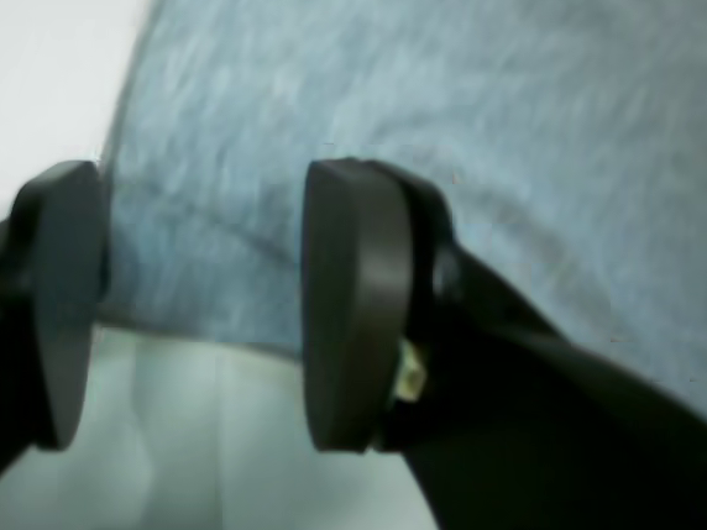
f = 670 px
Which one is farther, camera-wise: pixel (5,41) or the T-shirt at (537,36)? The farther one is the T-shirt at (537,36).
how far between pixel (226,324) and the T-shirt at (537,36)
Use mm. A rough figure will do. 140 millimetres
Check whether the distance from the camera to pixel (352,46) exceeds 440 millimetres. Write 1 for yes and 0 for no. 0
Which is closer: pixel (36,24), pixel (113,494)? It looks like pixel (36,24) is nearer.
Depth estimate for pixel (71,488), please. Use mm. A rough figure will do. Its depth is about 148 millimetres.
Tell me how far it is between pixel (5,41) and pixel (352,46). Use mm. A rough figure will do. The distance is about 95 millimetres.
